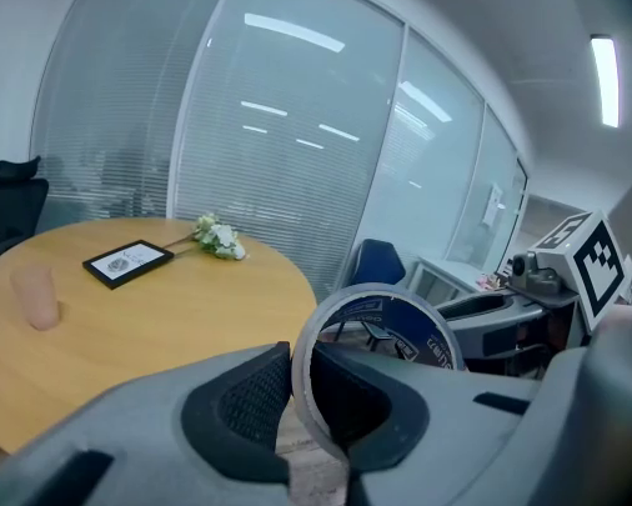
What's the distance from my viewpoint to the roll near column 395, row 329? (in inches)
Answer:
Maybe 5.0 inches.
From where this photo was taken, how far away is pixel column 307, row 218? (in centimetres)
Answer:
Maybe 104.7 centimetres.
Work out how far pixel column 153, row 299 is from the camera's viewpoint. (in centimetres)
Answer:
Roughly 29.4 centimetres.
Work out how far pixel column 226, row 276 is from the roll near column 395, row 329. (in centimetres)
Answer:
Just about 45.4 centimetres.
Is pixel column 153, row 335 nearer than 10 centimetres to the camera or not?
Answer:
no
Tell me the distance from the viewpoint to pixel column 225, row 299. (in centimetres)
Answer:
It's about 38.5 centimetres away.
